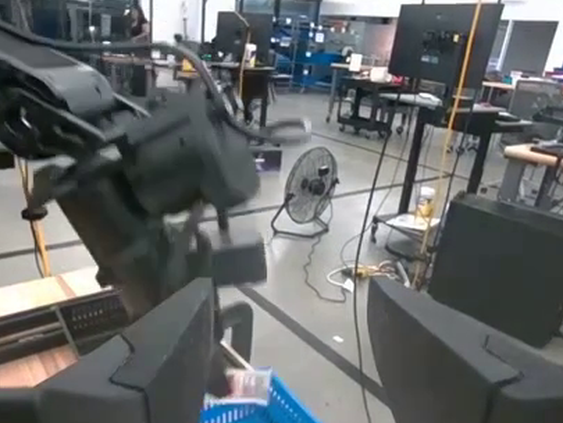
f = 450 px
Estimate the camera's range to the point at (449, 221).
About 240.5 centimetres.
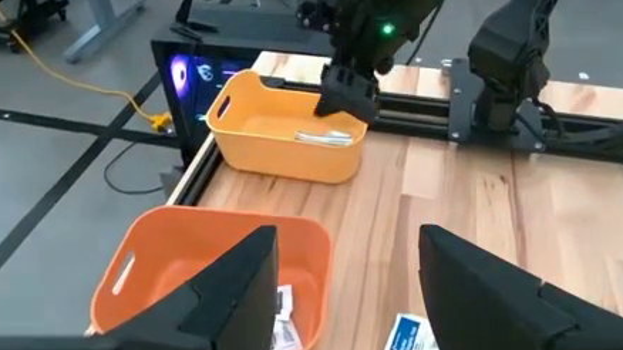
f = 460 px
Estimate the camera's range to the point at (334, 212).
About 56.4 centimetres.
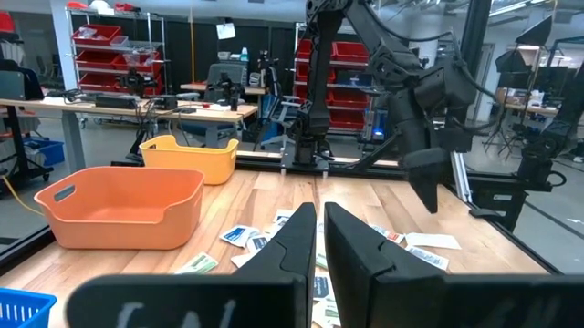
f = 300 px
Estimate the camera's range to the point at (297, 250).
About 6.9 centimetres.
